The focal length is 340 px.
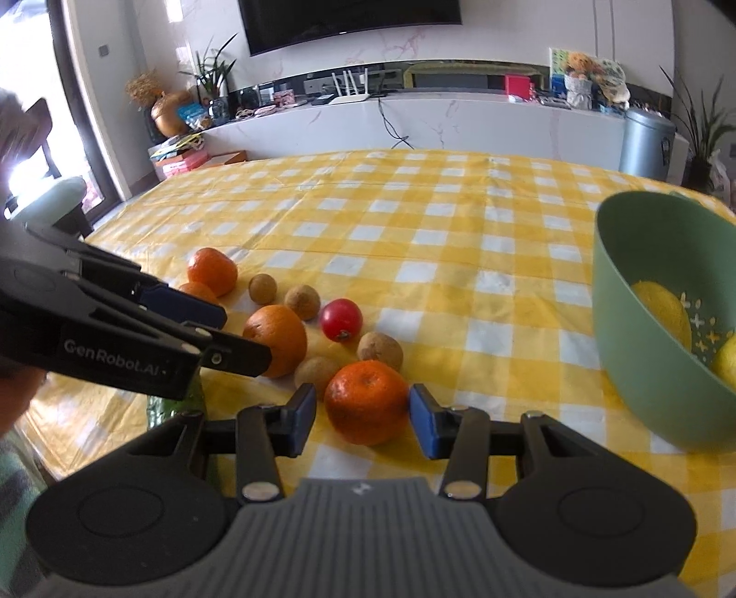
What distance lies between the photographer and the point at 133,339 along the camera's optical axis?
0.085 metres

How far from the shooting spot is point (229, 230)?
1.279ft

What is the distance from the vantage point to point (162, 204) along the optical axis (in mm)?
536

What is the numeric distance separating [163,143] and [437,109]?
5.883ft

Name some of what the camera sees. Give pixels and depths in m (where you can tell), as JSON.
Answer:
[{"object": "bowl", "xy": [612, 285], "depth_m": 0.132}, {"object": "green striped sleeve", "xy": [14, 483]}]

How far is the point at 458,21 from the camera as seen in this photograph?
1.173 meters

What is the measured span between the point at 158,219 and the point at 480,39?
172.3 cm

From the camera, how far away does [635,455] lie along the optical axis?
0.133 m

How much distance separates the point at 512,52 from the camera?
125.9cm

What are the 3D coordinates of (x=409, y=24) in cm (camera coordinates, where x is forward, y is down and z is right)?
(126.0, -140.9, 23.1)

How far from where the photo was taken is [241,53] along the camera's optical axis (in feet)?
5.388

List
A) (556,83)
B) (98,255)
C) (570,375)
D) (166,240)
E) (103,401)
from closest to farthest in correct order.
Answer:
(98,255), (570,375), (103,401), (166,240), (556,83)

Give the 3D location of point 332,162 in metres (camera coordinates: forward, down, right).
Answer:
(0.507, -0.230, -0.047)

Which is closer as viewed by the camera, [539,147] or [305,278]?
[305,278]

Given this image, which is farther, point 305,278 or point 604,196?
point 604,196

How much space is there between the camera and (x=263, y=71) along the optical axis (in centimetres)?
172.6

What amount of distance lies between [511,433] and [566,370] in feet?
0.421

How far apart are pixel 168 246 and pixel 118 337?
36.9 centimetres
